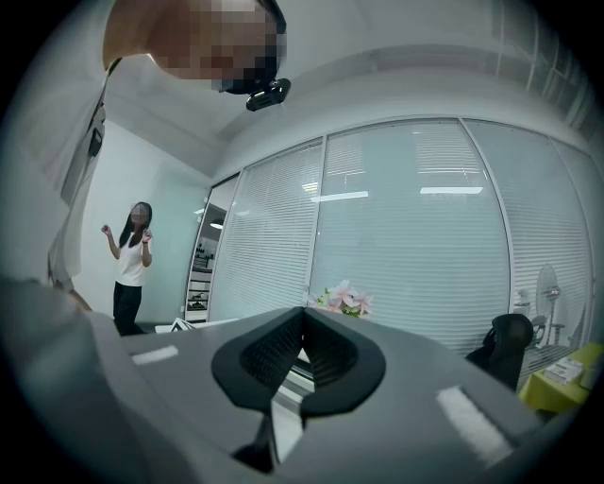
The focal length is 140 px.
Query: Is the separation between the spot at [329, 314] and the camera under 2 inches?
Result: no
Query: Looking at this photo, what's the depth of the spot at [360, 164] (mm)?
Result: About 823 millimeters.
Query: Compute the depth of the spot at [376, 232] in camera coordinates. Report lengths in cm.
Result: Close to 67.7 centimeters.
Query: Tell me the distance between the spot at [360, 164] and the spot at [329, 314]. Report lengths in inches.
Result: Somewhere around 38.4 inches.
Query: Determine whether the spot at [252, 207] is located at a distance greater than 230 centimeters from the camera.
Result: no
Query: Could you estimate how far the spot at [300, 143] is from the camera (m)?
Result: It's 1.184 meters away.
